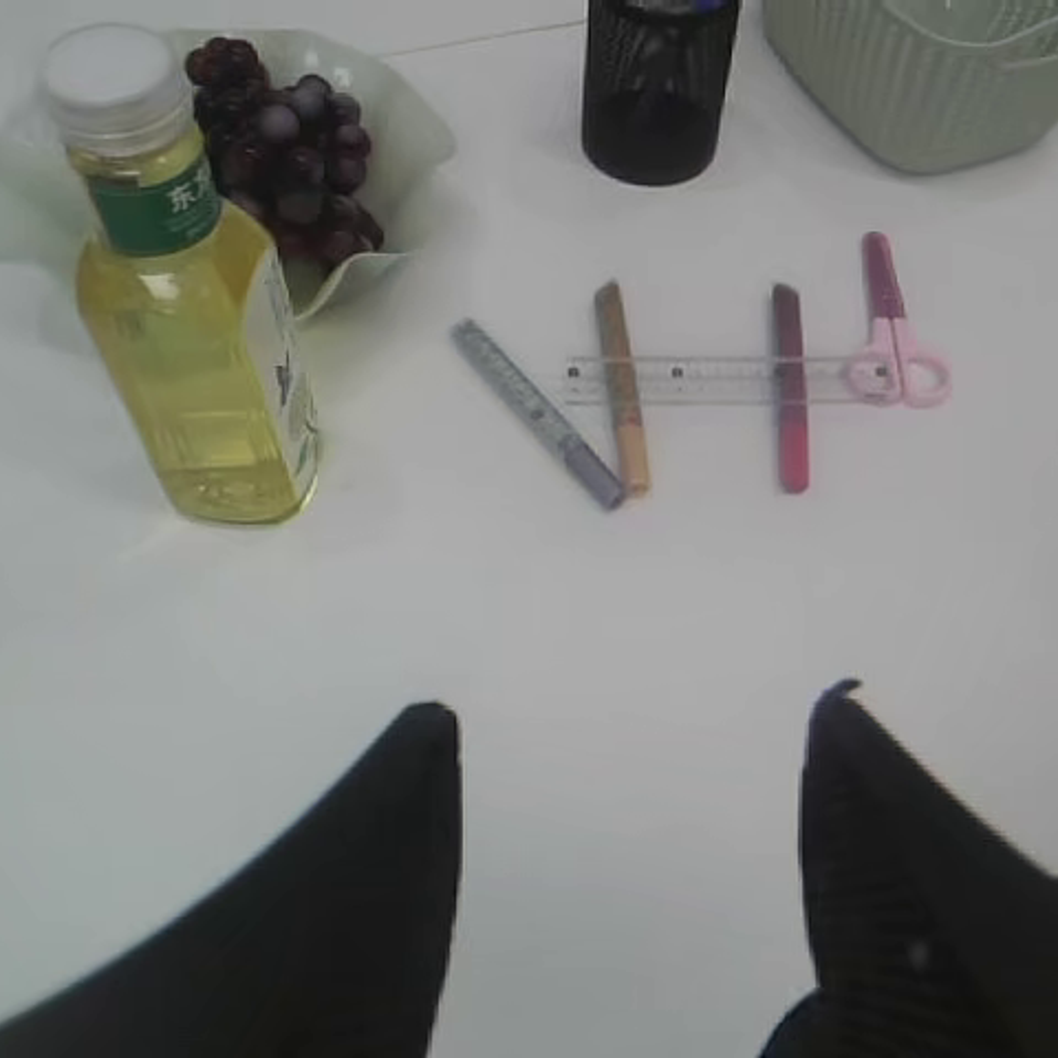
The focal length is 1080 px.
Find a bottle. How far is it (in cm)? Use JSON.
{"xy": [179, 285], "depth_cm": 36.6}
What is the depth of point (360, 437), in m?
0.50
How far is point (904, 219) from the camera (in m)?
0.62
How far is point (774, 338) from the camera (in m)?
0.56
